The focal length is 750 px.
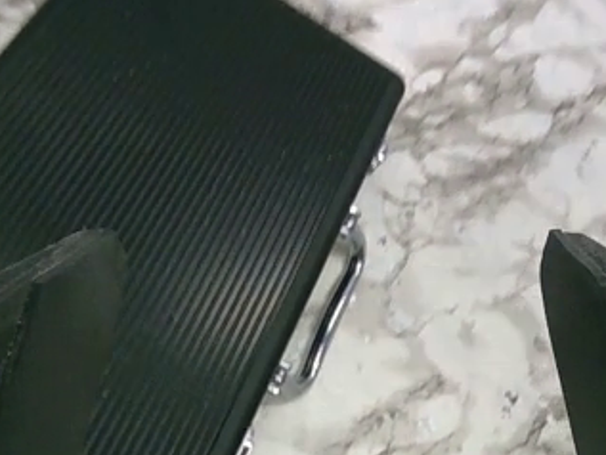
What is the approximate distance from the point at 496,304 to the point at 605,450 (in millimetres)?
426

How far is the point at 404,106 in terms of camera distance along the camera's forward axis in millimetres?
547

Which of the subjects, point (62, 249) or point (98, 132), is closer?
point (62, 249)

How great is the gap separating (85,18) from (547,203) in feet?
1.183

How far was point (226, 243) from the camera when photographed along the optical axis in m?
0.404

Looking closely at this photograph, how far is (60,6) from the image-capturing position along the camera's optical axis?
40.6cm

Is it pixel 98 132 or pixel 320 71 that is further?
pixel 320 71

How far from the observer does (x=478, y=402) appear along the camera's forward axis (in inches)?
19.74

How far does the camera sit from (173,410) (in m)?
0.373

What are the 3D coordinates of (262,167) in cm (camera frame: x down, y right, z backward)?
(-3.4, -2.2, -42.2)

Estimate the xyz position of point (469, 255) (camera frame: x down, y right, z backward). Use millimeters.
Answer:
(19, 119, -531)

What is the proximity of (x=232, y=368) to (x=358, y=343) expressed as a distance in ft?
0.390

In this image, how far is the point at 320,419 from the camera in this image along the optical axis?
462 millimetres

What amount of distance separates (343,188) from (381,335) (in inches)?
4.33

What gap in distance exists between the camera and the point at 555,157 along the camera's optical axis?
58.4 centimetres

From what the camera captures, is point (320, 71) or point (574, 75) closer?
point (320, 71)

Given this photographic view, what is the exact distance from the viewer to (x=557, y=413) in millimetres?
520

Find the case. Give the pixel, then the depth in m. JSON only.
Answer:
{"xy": [129, 203], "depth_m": 0.391}
